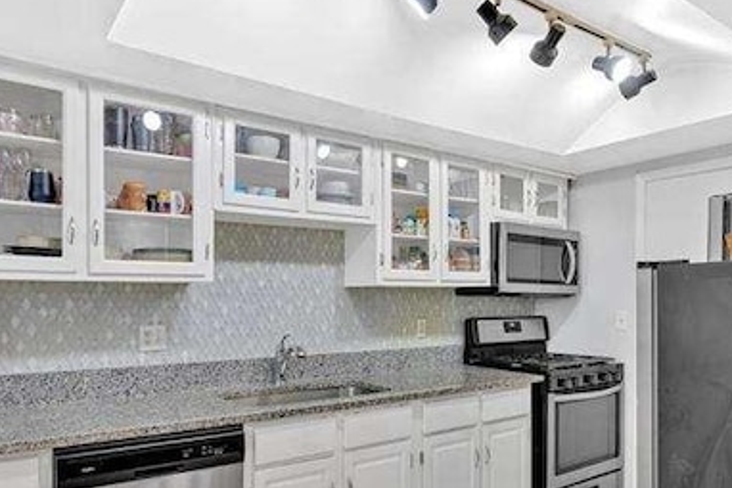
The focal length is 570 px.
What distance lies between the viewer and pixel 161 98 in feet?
8.05

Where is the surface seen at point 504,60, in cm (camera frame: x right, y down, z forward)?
(69, -90, 295)

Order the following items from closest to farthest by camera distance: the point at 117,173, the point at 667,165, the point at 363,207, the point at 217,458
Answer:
the point at 217,458
the point at 117,173
the point at 363,207
the point at 667,165

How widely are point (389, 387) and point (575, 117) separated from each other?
191 centimetres

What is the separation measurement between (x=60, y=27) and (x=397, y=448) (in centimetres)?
212

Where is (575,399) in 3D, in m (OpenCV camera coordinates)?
(1.24, 0.92, 3.32)

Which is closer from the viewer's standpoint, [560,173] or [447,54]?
[447,54]

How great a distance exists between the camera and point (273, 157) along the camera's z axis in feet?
8.97

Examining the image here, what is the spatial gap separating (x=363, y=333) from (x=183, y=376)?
3.58ft

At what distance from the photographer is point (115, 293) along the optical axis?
253 centimetres

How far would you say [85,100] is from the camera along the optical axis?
2.27 metres

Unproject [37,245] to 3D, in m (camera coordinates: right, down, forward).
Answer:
(-1.24, 0.01, 2.16)

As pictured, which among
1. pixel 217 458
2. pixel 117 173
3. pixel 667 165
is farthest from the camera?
pixel 667 165

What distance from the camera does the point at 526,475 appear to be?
313 centimetres

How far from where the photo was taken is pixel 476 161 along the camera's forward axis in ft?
11.8

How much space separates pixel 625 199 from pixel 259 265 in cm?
247

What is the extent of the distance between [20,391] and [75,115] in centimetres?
112

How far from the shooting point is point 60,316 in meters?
2.39

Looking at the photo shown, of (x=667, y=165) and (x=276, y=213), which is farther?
(x=667, y=165)

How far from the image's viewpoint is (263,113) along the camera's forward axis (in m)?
2.72

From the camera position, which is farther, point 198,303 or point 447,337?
point 447,337

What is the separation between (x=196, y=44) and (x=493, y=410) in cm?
224

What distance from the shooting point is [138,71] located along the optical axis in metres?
2.26
